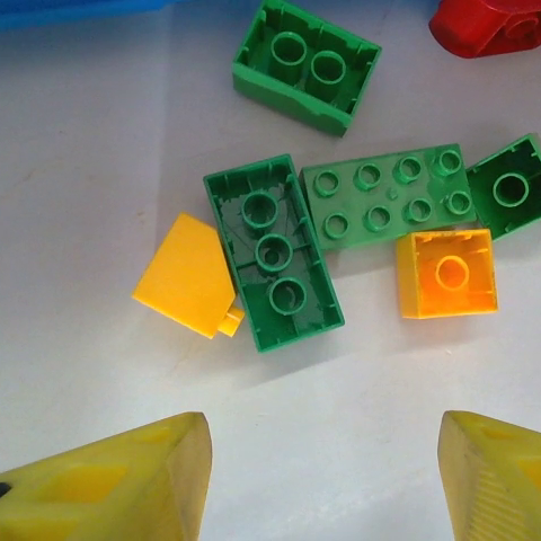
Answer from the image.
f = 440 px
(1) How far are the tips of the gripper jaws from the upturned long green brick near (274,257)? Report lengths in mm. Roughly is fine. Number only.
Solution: 78
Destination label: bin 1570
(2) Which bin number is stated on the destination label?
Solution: Bin 1570
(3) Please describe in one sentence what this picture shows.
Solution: Several plastic building bricks in green, yellow-orange and red lie on a pale surface, with the two yellow fingers of a gripper visible at the bottom and a blue object at the top edge.
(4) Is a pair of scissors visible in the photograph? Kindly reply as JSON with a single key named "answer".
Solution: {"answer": "no"}
